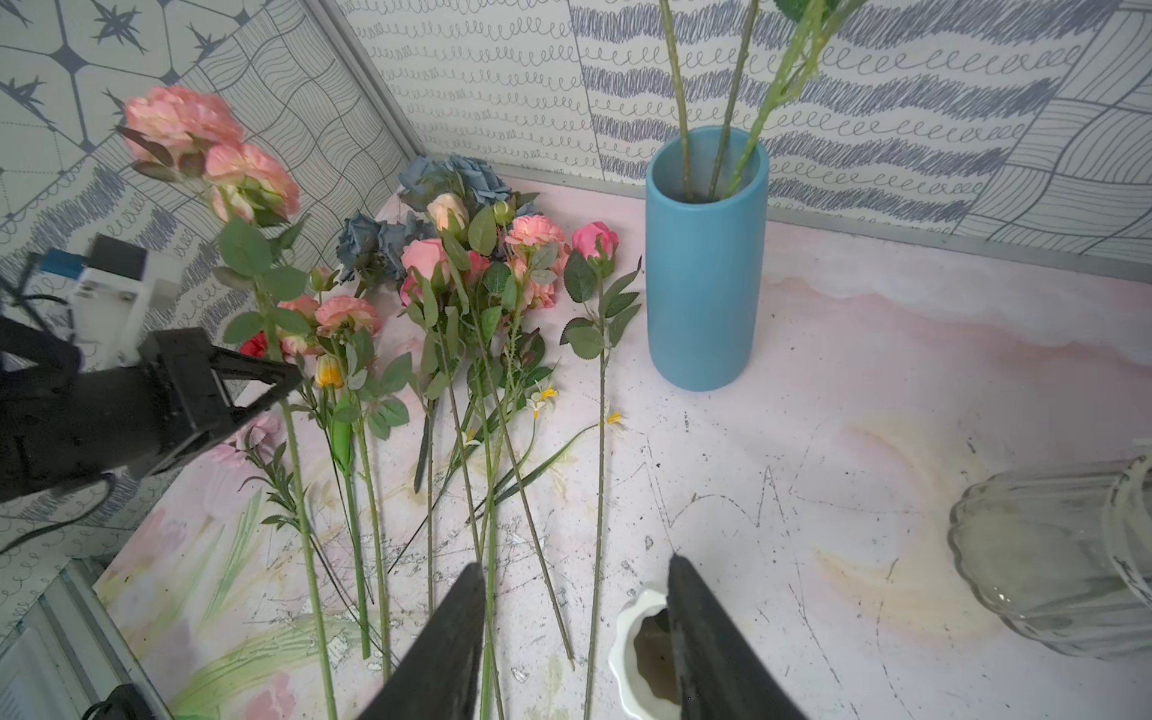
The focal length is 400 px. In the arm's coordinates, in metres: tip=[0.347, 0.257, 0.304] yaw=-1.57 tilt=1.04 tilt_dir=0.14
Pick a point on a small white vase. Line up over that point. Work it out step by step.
Small white vase: at (650, 596)
Going straight down, the gripper lands at: (628, 604)
Offset right in the picture ≈ 0.010 m
Offset up in the picture ≈ 0.003 m
Picture right, in the arm's axes = (cos(yaw), sin(yaw)) = (cos(-1.57), sin(-1.57)) = (0.001, -1.000)
Picture up, in the arm's axes = (-sin(yaw), cos(yaw)) = (1.000, 0.001)
Move = offset right · picture right + offset up · picture up = 0.010 · (0.001, -1.000) + 0.003 · (1.000, 0.001) = (0.003, -0.010) m
Goal = tip + move = (0.347, 0.257) + (0.003, -0.010) = (0.350, 0.247) m
Distance to move = √(0.003² + (-0.010)²) = 0.010 m
Lined up already (within 0.02 m)? 0.010 < 0.02, so yes
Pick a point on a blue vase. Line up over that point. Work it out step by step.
Blue vase: at (705, 238)
Going straight down, the gripper lands at: (628, 604)
Offset right in the picture ≈ 0.062 m
Offset up in the picture ≈ 0.176 m
Picture right, in the arm's axes = (cos(yaw), sin(yaw)) = (cos(-1.57), sin(-1.57)) = (0.001, -1.000)
Picture up, in the arm's axes = (-sin(yaw), cos(yaw)) = (1.000, 0.001)
Move = offset right · picture right + offset up · picture up = 0.062 · (0.001, -1.000) + 0.176 · (1.000, 0.001) = (0.176, -0.062) m
Goal = tip + move = (0.347, 0.257) + (0.176, -0.062) = (0.523, 0.195) m
Distance to move = √(0.176² + (-0.062)²) = 0.187 m
Lined up already (within 0.02 m)? 0.187 ≥ 0.02, so no
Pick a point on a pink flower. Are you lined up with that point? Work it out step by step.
Pink flower: at (594, 231)
Going straight down, the gripper lands at: (628, 604)
Offset right in the picture ≈ -0.029 m
Offset up in the picture ≈ 0.353 m
Picture right, in the arm's axes = (cos(yaw), sin(yaw)) = (cos(-1.57), sin(-1.57)) = (0.001, -1.000)
Picture up, in the arm's axes = (-sin(yaw), cos(yaw)) = (1.000, 0.001)
Move = offset right · picture right + offset up · picture up = -0.029 · (0.001, -1.000) + 0.353 · (1.000, 0.001) = (0.353, 0.029) m
Goal = tip + move = (0.347, 0.257) + (0.353, 0.029) = (0.700, 0.286) m
Distance to move = √(0.353² + 0.029²) = 0.354 m
Lined up (within 0.02 m)? 0.354 ≥ 0.02, so no
